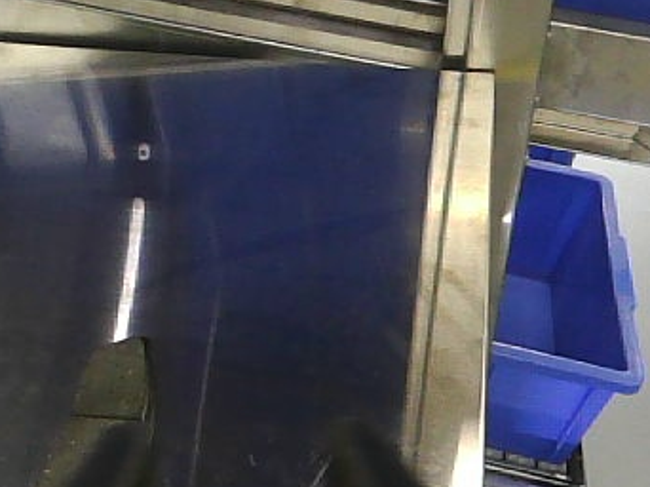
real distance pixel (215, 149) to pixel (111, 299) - 6 inches
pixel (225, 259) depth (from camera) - 19 inches
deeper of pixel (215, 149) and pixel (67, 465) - pixel (215, 149)
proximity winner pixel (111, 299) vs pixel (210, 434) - pixel (210, 434)
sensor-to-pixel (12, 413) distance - 16 inches
